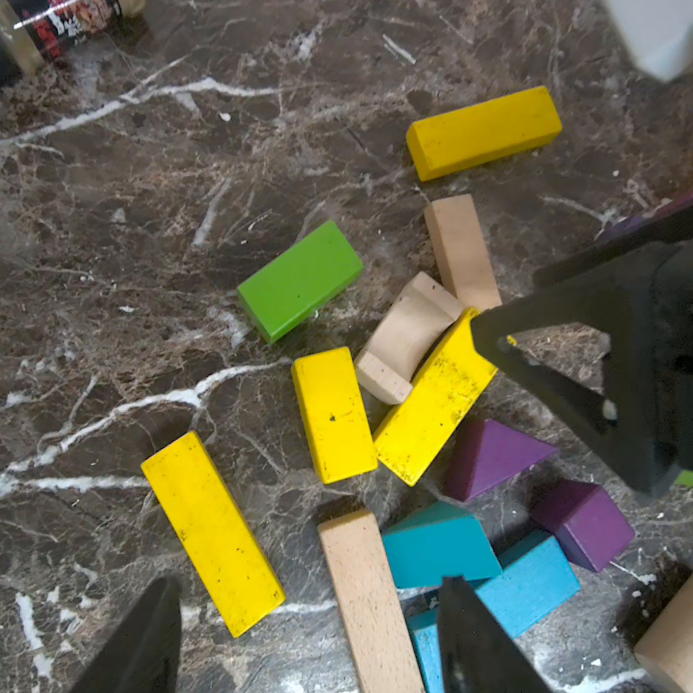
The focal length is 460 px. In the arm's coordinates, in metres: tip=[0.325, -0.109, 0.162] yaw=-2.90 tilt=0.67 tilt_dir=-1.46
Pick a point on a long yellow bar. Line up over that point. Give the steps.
Long yellow bar: pixel (212, 534)
Where the gripper would land: (280, 505)
Offset right in the picture ≈ -0.033 m
Offset up in the picture ≈ -0.010 m
Picture right, in the arm's axes = (cos(yaw), sin(yaw)) = (cos(-2.90), sin(-2.90)) = (-0.971, -0.239)
Picture up, in the arm's axes = (-sin(yaw), cos(yaw)) = (0.239, -0.971)
Move = offset right × picture right + offset up × picture up = -0.033 × (-0.971, -0.239) + (-0.010) × (0.239, -0.971) = (0.030, 0.018) m
New position = tip + move = (0.325, -0.109) + (0.030, 0.018) = (0.355, -0.091) m
Length of the move = √(0.030² + 0.018²) = 0.035 m
Lined up before the move (within 0.02 m)? 0.035 ≥ 0.02, so no
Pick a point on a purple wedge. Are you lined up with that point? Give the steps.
Purple wedge: pixel (491, 456)
Where the gripper would land: (280, 505)
Offset right in the picture ≈ 0.103 m
Offset up in the picture ≈ 0.023 m
Picture right, in the arm's axes = (cos(yaw), sin(yaw)) = (cos(-2.90), sin(-2.90)) = (-0.971, -0.239)
Picture up, in the arm's axes = (-sin(yaw), cos(yaw)) = (0.239, -0.971)
Move = offset right × picture right + offset up × picture up = 0.103 × (-0.971, -0.239) + 0.023 × (0.239, -0.971) = (-0.095, -0.047) m
New position = tip + move = (0.325, -0.109) + (-0.095, -0.047) = (0.230, -0.156) m
Length of the move = √((-0.095)² + (-0.047)²) = 0.106 m
Lined up (within 0.02 m)? 0.106 ≥ 0.02, so no
